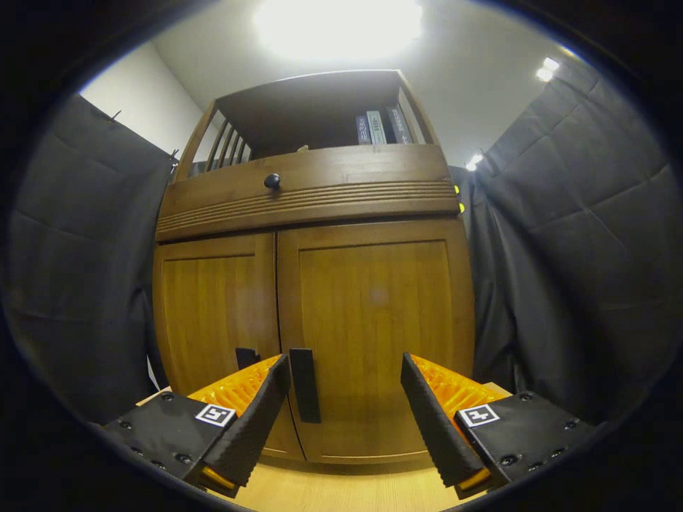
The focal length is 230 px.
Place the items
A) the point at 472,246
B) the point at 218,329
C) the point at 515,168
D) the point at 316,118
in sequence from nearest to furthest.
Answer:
1. the point at 218,329
2. the point at 316,118
3. the point at 515,168
4. the point at 472,246

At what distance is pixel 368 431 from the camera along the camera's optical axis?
253 millimetres

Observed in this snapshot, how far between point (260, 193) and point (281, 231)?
8.4 centimetres

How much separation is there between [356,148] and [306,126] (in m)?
0.498

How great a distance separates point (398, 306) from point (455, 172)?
1369 mm

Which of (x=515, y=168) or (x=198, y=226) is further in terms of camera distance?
(x=515, y=168)

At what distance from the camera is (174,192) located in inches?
14.14

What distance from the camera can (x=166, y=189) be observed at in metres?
0.364

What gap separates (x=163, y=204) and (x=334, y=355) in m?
0.451

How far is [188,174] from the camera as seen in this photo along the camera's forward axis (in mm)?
420

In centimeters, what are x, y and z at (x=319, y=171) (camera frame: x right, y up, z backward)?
(-3.6, 15.2, -33.9)

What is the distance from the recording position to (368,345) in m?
0.280

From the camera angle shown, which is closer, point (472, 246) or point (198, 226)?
point (198, 226)

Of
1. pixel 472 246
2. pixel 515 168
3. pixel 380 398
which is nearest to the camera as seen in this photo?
pixel 380 398

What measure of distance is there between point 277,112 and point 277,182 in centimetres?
52.3

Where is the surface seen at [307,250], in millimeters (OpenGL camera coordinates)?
(-47, 8, -316)

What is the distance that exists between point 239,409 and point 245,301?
0.844ft

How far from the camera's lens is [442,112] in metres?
1.278

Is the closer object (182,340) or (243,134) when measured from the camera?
(182,340)

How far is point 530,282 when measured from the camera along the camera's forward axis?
699mm

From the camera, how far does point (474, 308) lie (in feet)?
0.890

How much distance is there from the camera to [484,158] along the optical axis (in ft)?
3.403

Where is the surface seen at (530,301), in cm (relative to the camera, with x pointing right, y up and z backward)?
(76.1, -20.2, -68.0)
